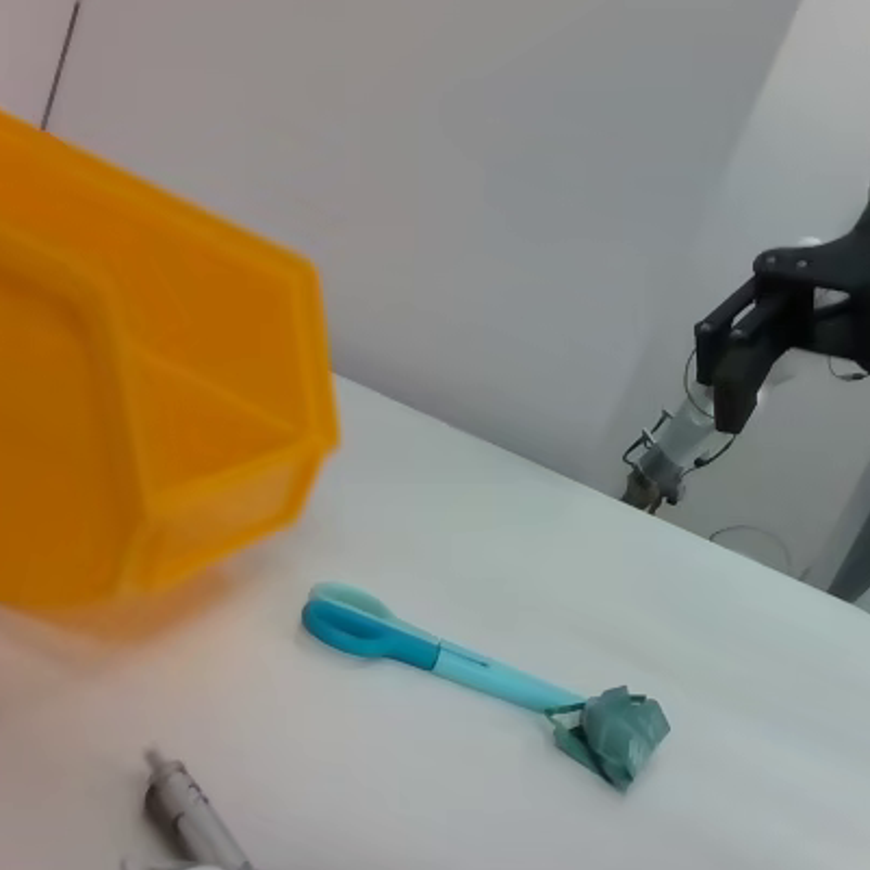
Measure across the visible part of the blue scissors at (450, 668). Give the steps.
Real span ≈ 9.9 cm
Edges: (309, 600), (543, 713)
Span in pixels = √((543 − 309)² + (713 − 600)²) = 260 px
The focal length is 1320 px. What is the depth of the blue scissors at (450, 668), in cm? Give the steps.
Distance = focal length × real span / span in pixels = 1320 × 9.9 / 260 = 50.3 cm
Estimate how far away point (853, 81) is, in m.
2.167
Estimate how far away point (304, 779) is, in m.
0.405
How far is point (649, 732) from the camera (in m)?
0.490
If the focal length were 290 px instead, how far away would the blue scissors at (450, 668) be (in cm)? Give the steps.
Distance = focal length × real span / span in pixels = 290 × 9.9 / 260 = 11.0 cm
